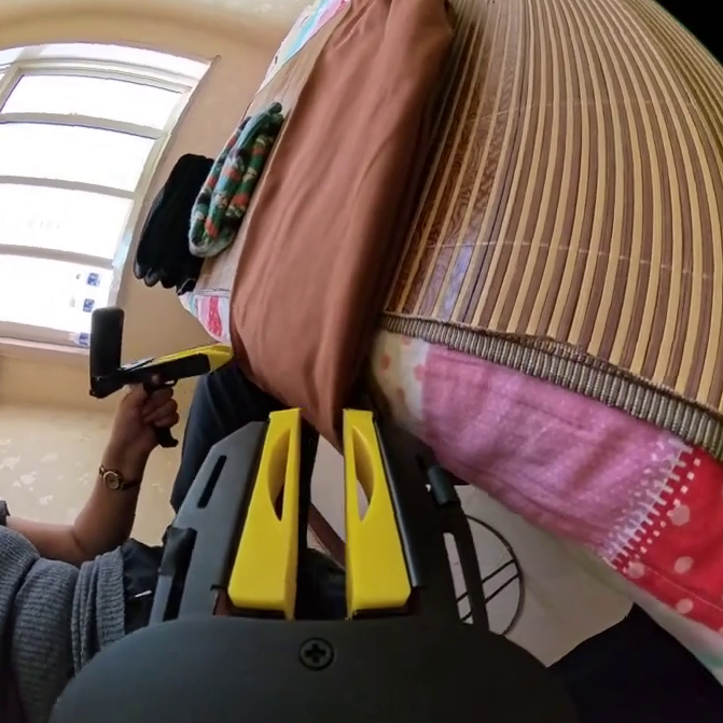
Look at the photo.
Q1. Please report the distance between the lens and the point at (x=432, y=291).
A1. 13.5 cm

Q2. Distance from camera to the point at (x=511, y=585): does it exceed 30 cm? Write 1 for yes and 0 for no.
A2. 1

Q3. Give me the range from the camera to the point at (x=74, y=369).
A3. 105.2 cm

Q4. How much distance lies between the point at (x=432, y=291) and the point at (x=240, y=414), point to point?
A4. 30.5 cm

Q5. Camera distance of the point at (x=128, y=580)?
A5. 15.6 cm

